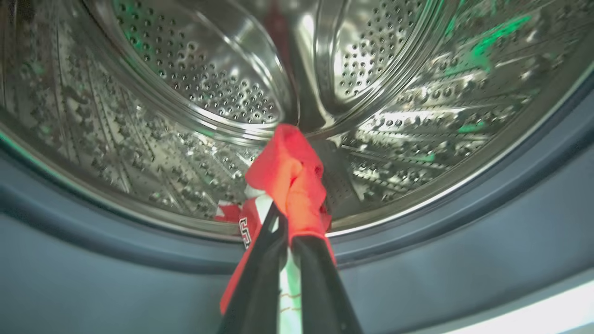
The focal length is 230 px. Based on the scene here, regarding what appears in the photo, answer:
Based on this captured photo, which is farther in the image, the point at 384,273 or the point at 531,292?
the point at 384,273

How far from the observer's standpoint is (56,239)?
0.152m

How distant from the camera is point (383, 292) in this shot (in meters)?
0.174

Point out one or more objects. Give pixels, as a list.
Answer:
- red garment [287,167]

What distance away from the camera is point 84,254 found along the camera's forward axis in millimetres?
160

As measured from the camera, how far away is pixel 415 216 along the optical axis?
212mm

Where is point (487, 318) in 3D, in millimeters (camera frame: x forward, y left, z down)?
(143, -127, 95)

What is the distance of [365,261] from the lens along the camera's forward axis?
19.7 cm

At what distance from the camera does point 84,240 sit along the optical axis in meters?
0.166

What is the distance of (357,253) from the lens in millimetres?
203

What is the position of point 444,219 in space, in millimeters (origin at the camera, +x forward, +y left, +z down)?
(198, -130, 38)

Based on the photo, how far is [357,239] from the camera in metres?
0.213

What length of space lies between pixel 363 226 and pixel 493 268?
102mm

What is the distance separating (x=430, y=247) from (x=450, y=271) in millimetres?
24

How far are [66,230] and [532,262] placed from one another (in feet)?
1.093

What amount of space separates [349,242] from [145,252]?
0.596 ft

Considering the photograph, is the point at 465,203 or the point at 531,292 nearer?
the point at 531,292
